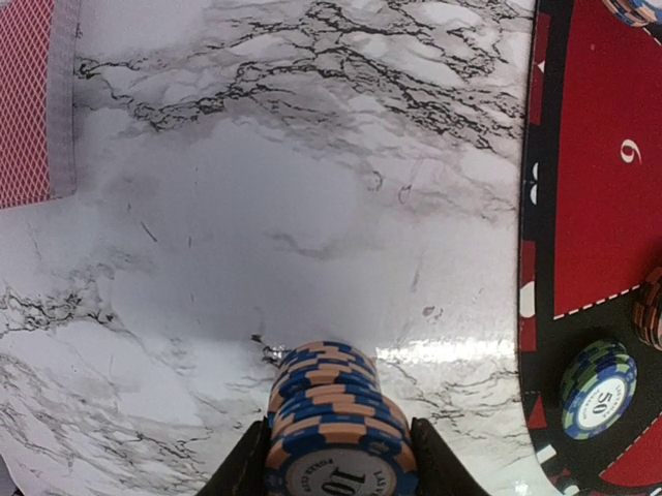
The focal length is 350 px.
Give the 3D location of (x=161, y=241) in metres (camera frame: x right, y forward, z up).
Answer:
(-0.064, 0.116, 0.005)

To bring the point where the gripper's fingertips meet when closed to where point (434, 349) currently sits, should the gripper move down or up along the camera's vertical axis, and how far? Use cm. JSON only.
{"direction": "up", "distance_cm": 1.8}

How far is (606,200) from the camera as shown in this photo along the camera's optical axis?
0.352ft

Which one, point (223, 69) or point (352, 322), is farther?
point (352, 322)

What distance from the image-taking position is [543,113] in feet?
0.331

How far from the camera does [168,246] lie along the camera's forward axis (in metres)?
0.116

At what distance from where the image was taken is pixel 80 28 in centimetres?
9.5

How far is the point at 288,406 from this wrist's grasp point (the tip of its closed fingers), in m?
0.021

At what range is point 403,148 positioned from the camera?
108 millimetres

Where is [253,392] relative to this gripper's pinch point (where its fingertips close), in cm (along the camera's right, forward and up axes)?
(-3.5, 3.8, -0.2)

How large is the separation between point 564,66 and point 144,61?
15.2 cm

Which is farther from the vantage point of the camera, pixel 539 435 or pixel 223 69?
pixel 539 435

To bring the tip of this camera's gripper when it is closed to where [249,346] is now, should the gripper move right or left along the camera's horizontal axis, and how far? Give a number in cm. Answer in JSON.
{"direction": "left", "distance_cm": 3.4}

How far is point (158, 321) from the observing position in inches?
4.87

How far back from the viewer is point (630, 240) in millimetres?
111

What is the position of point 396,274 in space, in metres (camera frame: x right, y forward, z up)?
(0.020, 0.118, -0.007)

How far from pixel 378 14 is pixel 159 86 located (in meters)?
0.079

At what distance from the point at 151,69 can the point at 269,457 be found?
0.128 meters

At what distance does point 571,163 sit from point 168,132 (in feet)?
0.472

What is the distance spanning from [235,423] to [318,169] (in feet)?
0.360

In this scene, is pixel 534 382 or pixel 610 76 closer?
pixel 610 76

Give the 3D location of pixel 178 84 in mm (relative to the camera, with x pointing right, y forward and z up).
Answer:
(-55, 102, 59)

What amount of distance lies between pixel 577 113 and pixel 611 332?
95 mm

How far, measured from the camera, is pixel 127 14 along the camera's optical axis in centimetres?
9.5

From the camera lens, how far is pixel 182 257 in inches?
4.61
